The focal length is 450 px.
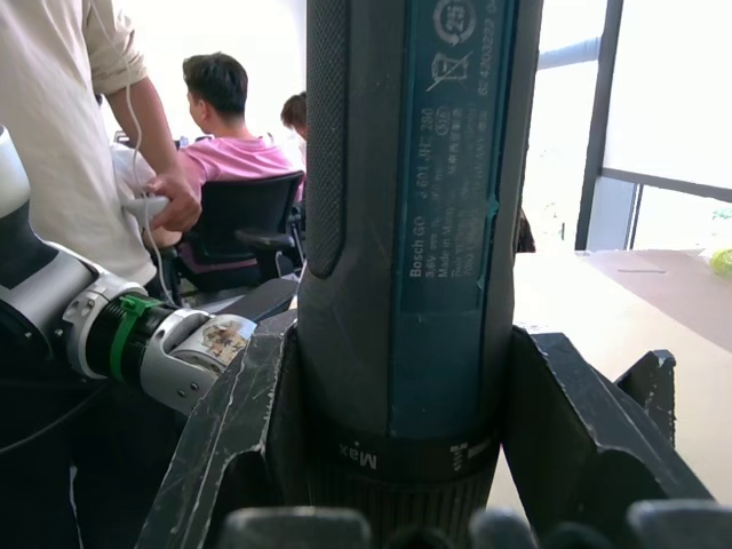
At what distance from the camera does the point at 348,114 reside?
62 millimetres

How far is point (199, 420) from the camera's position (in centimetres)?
6.3

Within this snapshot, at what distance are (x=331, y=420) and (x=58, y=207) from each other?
752 millimetres

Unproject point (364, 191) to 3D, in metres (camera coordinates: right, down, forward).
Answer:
(0.000, -0.011, 0.063)

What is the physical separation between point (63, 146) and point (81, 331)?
51.5 centimetres

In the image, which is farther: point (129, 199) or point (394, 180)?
point (129, 199)

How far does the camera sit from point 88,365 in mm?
279

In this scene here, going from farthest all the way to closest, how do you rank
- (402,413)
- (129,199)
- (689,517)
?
(129,199) → (402,413) → (689,517)

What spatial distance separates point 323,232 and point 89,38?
2.963 ft

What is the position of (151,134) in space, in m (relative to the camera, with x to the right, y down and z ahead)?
(-0.398, -0.255, 0.826)

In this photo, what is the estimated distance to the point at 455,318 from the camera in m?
0.068

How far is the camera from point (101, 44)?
2.464ft

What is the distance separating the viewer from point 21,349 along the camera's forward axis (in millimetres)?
288

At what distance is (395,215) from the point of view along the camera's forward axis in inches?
2.44

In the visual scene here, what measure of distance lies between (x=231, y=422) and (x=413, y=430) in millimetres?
28

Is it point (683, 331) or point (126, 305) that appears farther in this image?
point (683, 331)

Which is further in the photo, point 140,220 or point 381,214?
point 140,220

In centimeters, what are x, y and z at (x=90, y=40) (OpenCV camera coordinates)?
(-46.3, -38.9, 74.5)

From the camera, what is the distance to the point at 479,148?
6.2cm

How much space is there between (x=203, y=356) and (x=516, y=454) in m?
0.216

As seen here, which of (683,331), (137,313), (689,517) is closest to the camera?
(689,517)

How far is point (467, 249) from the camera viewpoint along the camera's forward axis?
0.213 ft

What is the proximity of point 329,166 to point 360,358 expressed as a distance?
0.096ft
